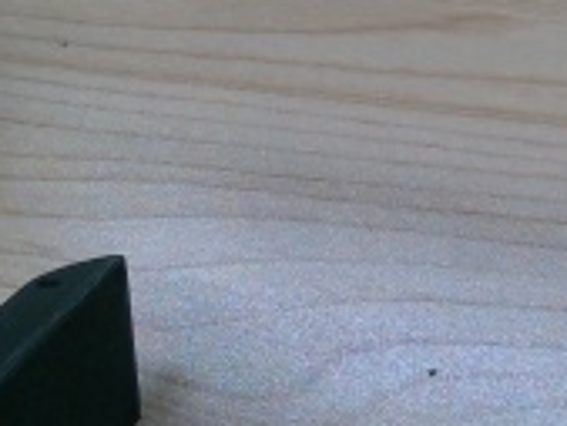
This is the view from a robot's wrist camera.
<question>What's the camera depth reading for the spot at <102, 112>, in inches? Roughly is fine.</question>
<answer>The depth is 4 inches.</answer>
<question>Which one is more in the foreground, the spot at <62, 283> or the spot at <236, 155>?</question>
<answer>The spot at <62, 283> is closest.</answer>
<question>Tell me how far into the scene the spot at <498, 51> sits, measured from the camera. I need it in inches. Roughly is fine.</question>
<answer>About 4 inches.</answer>
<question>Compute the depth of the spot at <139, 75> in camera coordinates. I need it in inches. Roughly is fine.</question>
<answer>The depth is 4 inches.</answer>
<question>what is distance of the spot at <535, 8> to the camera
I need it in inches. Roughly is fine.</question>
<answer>I'd estimate 4 inches.</answer>
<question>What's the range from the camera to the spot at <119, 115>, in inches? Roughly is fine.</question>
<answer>Somewhere near 4 inches.</answer>
